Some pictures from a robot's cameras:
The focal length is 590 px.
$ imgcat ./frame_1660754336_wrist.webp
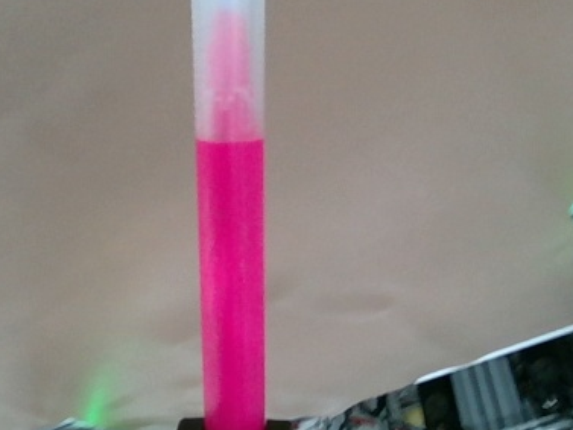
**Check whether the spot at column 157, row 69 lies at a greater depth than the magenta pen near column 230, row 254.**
Yes

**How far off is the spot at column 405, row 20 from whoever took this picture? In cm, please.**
43.6 cm

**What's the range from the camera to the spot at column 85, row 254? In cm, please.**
62.9 cm

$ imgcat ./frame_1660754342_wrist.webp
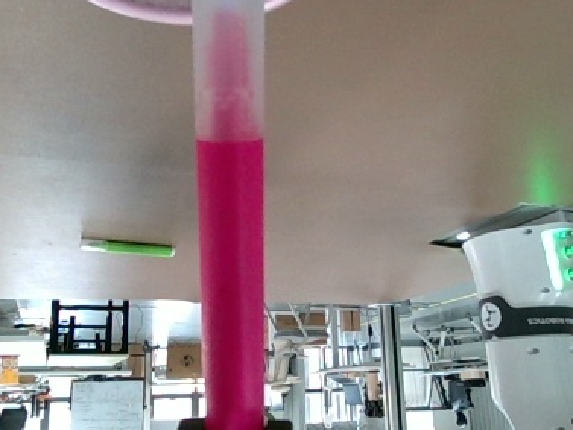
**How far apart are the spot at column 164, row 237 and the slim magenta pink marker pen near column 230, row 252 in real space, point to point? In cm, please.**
68.5 cm

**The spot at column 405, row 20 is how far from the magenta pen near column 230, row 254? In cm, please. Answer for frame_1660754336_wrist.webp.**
36.0 cm

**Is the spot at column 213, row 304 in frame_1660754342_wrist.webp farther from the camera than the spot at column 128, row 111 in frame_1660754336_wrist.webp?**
No

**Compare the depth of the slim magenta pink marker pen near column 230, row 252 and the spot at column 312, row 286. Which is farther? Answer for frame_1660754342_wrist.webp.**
The spot at column 312, row 286

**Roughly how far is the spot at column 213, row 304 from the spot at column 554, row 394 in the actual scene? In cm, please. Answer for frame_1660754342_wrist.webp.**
68.9 cm

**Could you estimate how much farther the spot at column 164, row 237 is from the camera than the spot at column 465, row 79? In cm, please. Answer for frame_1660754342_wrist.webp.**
37.1 cm

